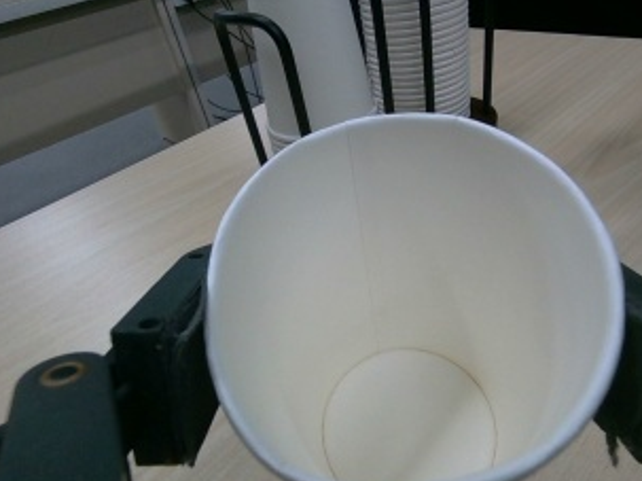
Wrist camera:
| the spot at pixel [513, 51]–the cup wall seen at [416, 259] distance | 47 centimeters |
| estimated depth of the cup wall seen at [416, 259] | 10 centimeters |
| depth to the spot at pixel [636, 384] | 6 centimeters |
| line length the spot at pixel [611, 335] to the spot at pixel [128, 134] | 202 centimeters |
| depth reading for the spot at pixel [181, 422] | 7 centimeters |
